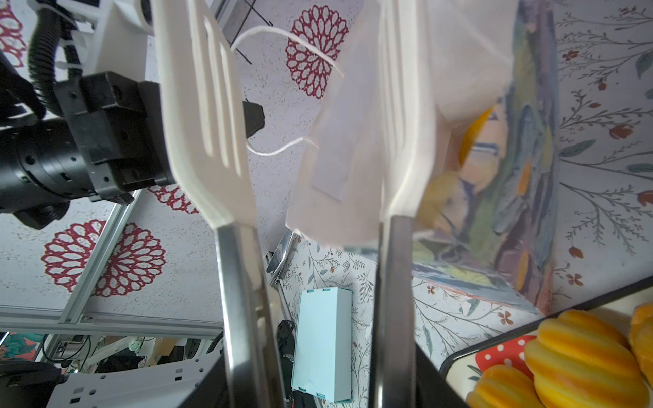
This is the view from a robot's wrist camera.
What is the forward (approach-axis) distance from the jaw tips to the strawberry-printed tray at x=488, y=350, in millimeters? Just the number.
90
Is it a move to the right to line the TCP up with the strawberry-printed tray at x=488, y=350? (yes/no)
Yes.
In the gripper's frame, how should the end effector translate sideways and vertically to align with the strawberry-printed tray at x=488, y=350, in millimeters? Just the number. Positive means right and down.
184, 166
